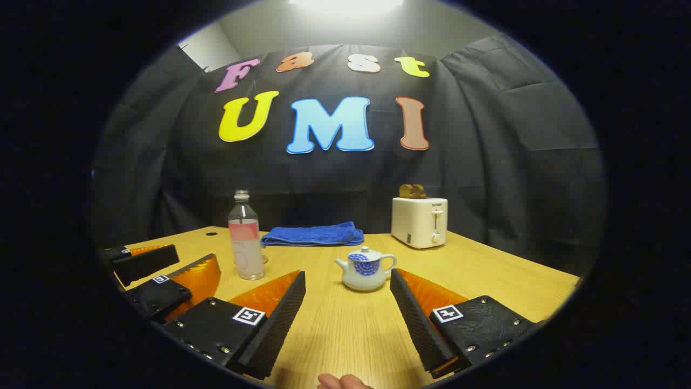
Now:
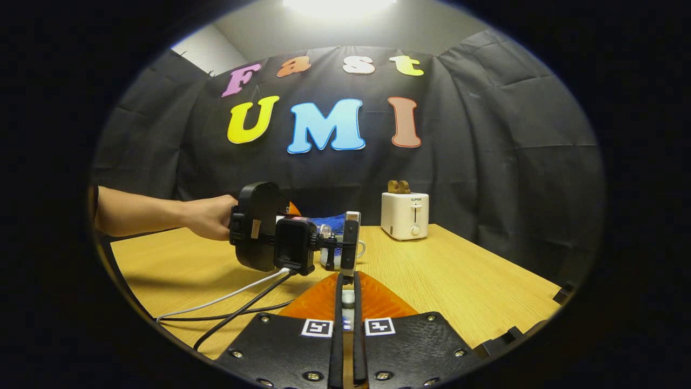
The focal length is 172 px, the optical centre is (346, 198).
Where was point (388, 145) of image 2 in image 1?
[396, 146]
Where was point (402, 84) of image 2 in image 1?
[408, 84]
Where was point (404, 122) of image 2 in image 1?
[412, 124]
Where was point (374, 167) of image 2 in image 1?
[382, 170]
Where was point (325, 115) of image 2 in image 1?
[329, 113]
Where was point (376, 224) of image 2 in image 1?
[385, 232]
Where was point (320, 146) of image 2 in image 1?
[325, 146]
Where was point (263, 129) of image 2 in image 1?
[259, 126]
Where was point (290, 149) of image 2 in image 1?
[290, 149]
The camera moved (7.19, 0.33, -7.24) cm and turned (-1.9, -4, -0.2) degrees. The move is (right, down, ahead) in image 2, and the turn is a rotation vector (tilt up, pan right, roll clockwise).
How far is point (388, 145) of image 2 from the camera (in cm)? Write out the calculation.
Same point in image 1: (396, 146)
Lens distortion: too large to triangulate
Depth ≈ 72.2 cm
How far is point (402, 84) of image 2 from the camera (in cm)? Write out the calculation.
Same point in image 1: (408, 84)
Lens distortion: too large to triangulate
Depth ≈ 70.6 cm
